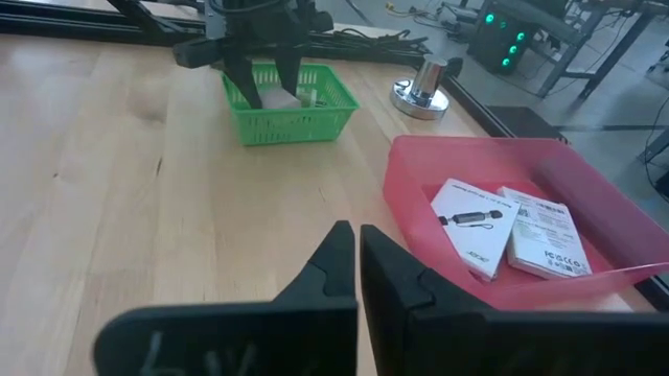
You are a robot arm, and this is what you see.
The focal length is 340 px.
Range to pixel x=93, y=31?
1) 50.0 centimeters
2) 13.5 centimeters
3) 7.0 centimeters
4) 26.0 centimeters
1
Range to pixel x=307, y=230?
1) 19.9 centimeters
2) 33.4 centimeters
2
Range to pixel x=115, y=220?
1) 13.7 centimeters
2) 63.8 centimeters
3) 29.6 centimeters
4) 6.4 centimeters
3
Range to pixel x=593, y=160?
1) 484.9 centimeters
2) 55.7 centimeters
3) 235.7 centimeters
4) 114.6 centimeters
3
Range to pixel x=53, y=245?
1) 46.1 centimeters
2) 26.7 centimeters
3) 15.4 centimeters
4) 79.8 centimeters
2
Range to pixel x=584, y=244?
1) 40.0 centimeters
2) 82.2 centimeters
1
